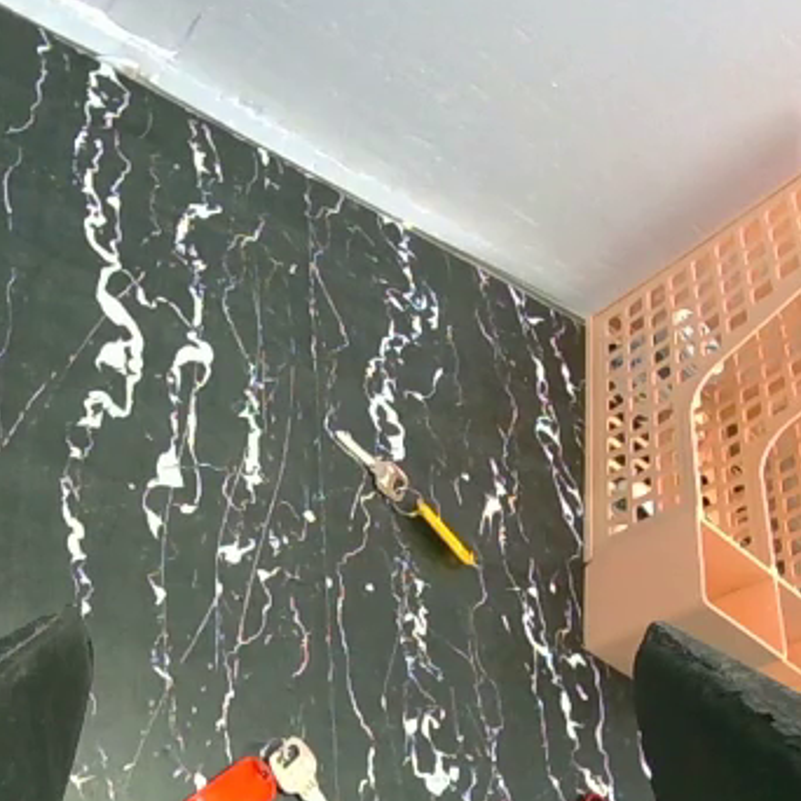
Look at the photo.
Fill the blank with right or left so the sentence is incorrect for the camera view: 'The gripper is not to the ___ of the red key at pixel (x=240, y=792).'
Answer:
Right.
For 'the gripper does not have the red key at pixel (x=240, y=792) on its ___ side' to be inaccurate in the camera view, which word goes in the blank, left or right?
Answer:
Left.
